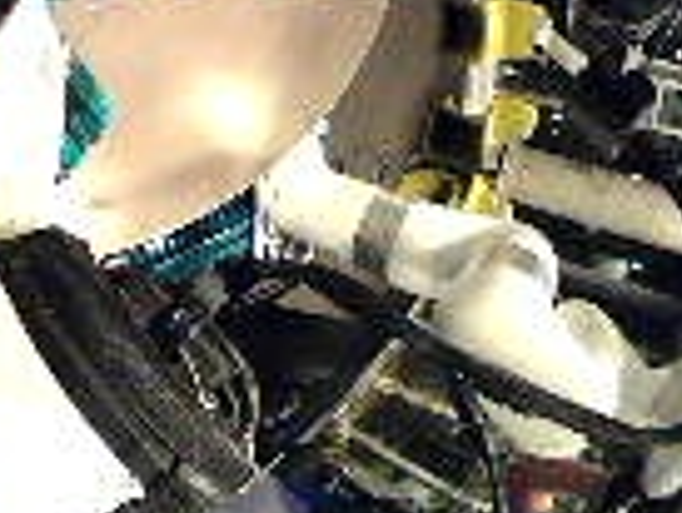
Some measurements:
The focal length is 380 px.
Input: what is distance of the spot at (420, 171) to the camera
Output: 290.9cm
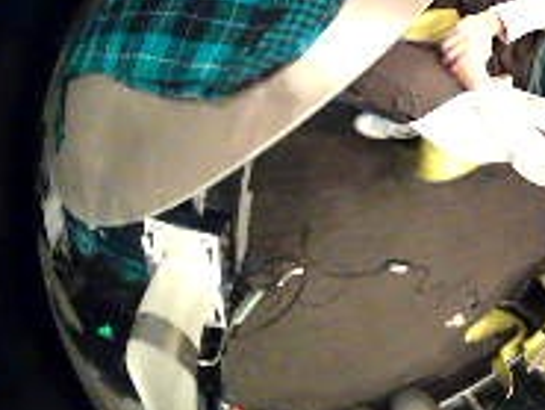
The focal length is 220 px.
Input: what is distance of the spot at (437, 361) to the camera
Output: 169.1cm
